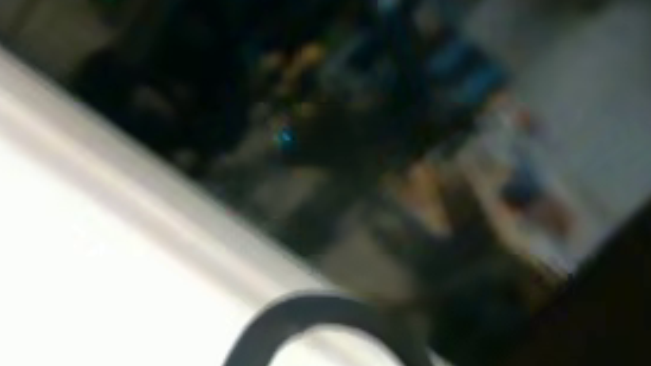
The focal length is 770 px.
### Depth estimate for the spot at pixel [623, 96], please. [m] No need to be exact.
Around 2.53 m.

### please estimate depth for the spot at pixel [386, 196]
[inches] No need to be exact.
Roughly 104 in.

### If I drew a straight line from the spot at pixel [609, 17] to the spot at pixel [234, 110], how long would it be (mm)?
Around 1167 mm, point to point.

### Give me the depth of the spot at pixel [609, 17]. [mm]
It's roughly 2450 mm from the lens.

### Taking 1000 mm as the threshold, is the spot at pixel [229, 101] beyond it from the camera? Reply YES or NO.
YES

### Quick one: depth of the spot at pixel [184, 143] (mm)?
It's about 2548 mm away.

